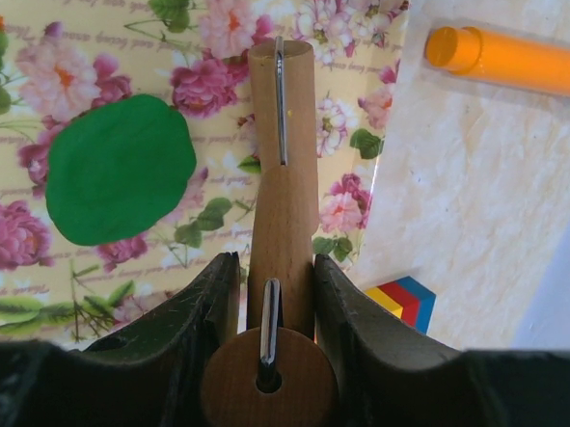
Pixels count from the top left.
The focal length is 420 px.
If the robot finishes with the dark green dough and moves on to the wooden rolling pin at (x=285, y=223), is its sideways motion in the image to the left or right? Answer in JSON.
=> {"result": "right"}
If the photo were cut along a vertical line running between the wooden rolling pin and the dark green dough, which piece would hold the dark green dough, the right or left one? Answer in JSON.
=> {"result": "left"}
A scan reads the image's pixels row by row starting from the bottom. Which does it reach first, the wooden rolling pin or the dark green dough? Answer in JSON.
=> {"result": "the wooden rolling pin"}
